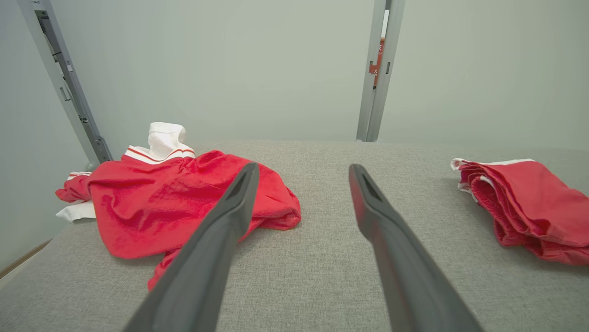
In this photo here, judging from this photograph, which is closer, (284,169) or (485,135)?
(284,169)

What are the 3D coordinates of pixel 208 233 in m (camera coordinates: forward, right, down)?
(0.069, -0.026, 0.023)

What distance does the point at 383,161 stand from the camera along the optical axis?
0.398 m

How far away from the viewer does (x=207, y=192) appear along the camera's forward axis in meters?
0.265

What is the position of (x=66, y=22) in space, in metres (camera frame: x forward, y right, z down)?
(0.642, -0.693, -0.415)

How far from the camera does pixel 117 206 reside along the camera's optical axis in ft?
0.834

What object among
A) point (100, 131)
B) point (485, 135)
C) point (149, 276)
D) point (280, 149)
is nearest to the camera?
point (149, 276)

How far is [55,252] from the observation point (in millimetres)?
251

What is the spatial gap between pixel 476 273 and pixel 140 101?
0.949m

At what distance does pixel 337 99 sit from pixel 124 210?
640 millimetres

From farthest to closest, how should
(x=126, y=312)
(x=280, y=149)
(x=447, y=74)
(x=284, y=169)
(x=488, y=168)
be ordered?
(x=447, y=74) → (x=280, y=149) → (x=284, y=169) → (x=488, y=168) → (x=126, y=312)

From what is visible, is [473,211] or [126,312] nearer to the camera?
[126,312]

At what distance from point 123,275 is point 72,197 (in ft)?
0.598

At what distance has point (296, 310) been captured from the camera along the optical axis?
19.2 centimetres

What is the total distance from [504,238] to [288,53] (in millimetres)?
642

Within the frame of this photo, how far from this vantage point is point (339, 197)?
1.018 ft

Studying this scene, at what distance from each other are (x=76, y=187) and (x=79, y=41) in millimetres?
665

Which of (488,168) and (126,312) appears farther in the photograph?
(488,168)

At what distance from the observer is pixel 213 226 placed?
7.1 centimetres

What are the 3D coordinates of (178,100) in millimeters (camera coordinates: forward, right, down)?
(756, -390, -196)

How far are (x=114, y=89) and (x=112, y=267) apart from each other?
75.0 centimetres

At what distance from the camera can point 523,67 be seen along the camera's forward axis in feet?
2.143

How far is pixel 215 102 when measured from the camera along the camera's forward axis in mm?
755
